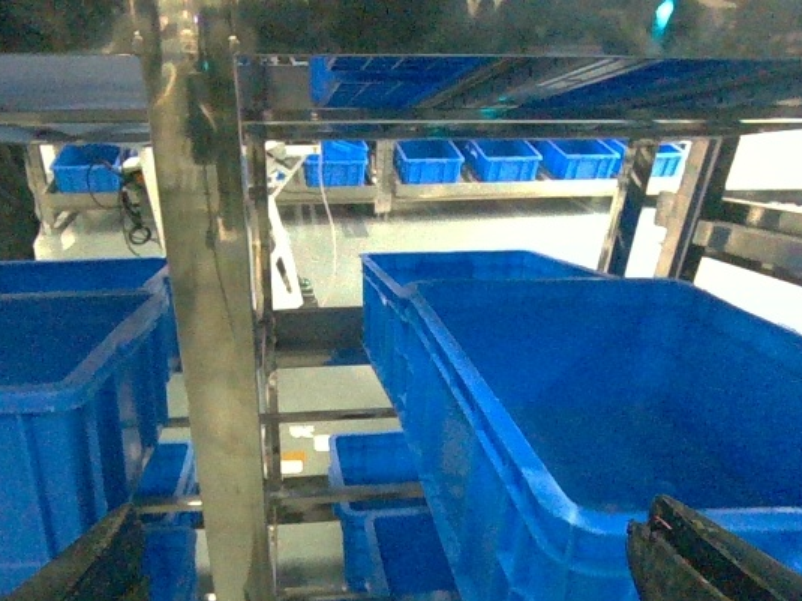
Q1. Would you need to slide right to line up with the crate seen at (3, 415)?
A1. nope

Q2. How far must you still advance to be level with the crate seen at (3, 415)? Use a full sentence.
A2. Looking down the gripper's axis, the fingertips are behind the crate seen at (3, 415) by 260 millimetres.

